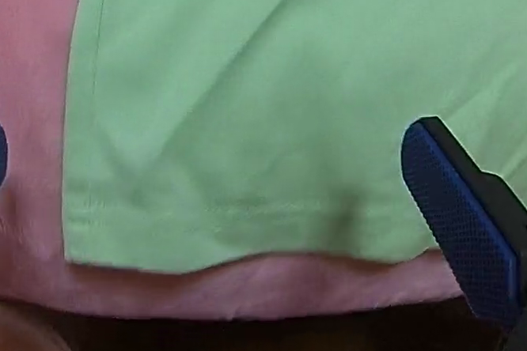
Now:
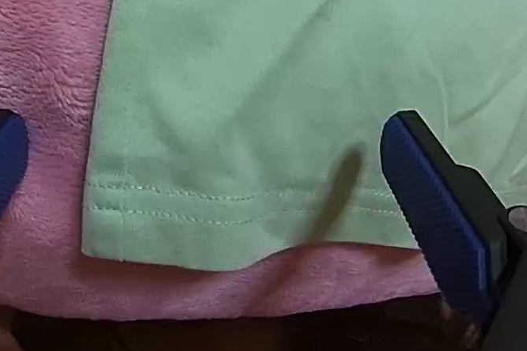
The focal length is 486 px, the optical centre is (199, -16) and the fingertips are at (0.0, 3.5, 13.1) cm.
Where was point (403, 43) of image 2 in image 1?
[339, 70]
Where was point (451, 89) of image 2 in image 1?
[397, 110]
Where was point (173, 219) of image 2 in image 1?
[130, 229]
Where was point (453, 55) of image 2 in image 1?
[398, 75]
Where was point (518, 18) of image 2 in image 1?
[482, 27]
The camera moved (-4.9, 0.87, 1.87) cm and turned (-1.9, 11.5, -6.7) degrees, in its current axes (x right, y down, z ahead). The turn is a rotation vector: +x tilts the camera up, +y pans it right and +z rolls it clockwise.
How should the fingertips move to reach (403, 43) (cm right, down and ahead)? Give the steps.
Same point in image 1: (339, 70)
Lens distortion: noticeable, but triangulation still works here
Without the rotation = (339, 70) rotated by (1.9, -11.5, 6.7) degrees = (228, 60)
Parallax in x = 228 - 403 = -175 px
Pixels from centre = 228 - 199 = 29 px
Depth = (focal length × move right - pixels from centre × move ahead) / parallax = (486 × (-4.9) - 29 × 1.87) / (-175) = (-2381.4 - 54.23) / (-175) = -2435.63 / (-175) = 13.9 cm
Right of the camera ≈ 6.3 cm
Down from the camera ≈ 1.8 cm
Offset = (right, down, depth) - fingertips = (6.3, 1.8, 13.9) - (0.0, 3.5, 13.1) = (6.3, -1.7, 0.8) cm
Would the fingertips close on that exact spot? no
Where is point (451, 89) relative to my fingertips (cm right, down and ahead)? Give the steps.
Same point in image 1: (397, 110)
Lens distortion: too large to triangulate
Estimated depth ≈ 13.8 cm
Right of the camera ≈ 8.1 cm
Down from the camera ≈ 3.4 cm
Offset = (right, down, depth) - fingertips = (8.1, 3.4, 13.8) - (0.0, 3.5, 13.1) = (8.1, -0.1, 0.7) cm
Would the fingertips close on that exact spot? no
